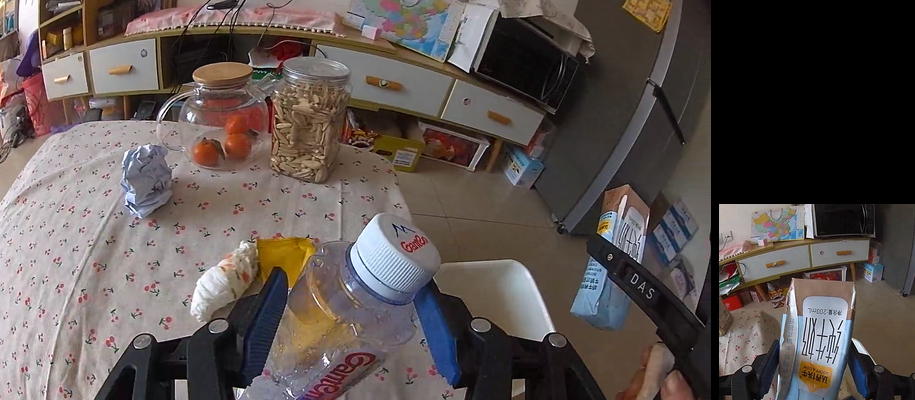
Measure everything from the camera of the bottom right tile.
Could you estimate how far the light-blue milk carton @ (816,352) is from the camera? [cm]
Roughly 9.2 cm from the viewpoint.

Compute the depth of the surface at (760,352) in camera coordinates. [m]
It's roughly 0.293 m from the lens.

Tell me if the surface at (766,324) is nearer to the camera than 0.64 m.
yes

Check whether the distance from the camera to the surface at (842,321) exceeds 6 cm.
yes

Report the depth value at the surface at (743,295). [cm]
It's about 99.1 cm away.

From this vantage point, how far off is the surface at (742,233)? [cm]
Roughly 87.2 cm from the viewpoint.

